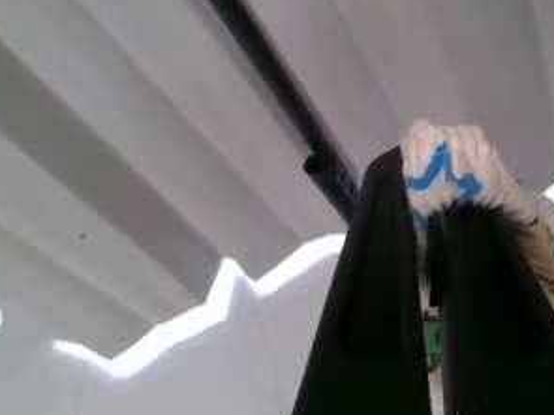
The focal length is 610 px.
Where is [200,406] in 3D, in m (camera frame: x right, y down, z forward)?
(-0.156, 0.425, 1.355)

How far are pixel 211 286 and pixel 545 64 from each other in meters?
0.909

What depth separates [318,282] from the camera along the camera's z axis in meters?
1.376

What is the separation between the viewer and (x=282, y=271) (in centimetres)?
143.7

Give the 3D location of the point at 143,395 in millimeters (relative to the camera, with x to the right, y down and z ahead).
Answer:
(-288, 419, 1432)

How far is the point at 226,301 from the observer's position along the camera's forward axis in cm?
146.7

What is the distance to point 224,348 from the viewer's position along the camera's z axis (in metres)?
1.403

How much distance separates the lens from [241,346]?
1.386 metres

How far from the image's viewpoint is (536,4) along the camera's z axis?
0.988 metres

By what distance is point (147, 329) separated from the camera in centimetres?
155.0

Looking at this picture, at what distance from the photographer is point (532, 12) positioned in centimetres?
99.8

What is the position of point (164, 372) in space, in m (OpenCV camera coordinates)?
(-0.245, 0.373, 1.441)

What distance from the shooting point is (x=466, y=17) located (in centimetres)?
99.8
